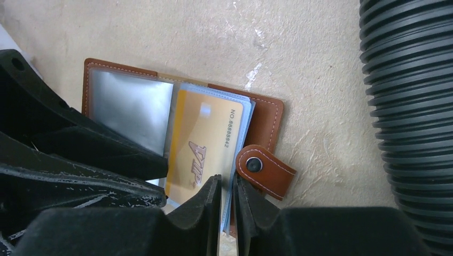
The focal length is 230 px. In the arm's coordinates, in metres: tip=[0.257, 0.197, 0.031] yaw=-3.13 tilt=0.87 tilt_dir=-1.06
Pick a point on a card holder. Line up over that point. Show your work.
Card holder: at (271, 180)
Where the gripper would land: (230, 171)
Gap right in the image ~ 0.027 m
Gap up in the image ~ -0.002 m
Image right, in the arm's axes = (cos(yaw), sin(yaw)) = (cos(-3.13), sin(-3.13)) = (-1.000, -0.012)
Image up, in the arm's axes = (-sin(yaw), cos(yaw)) = (0.012, -1.000)
Move = gap right * image right + gap up * image up = 0.027 * (-1.000, -0.012) + (-0.002) * (0.012, -1.000) = (-0.027, 0.002) m
Goal = tip + move = (0.257, 0.197) + (-0.027, 0.002) = (0.230, 0.199) m
Distance to move = sqrt((-0.027)**2 + 0.002**2) = 0.027 m
Lined up before moving (within 0.02 m)? 0.027 >= 0.02, so no
